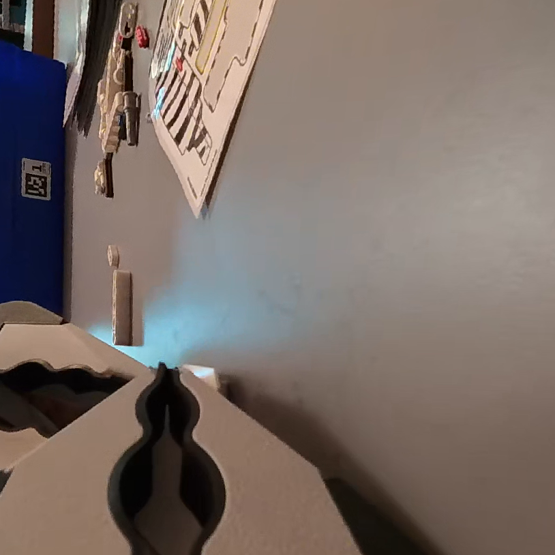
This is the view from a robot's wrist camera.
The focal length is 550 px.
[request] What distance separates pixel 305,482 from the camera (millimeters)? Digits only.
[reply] 91
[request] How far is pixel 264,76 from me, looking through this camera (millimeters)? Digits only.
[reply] 164
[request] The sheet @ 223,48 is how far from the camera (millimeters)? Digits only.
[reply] 187
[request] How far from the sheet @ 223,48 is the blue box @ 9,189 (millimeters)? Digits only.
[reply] 455
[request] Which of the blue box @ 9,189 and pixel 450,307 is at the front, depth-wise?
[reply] pixel 450,307
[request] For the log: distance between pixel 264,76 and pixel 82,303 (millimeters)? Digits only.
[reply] 318
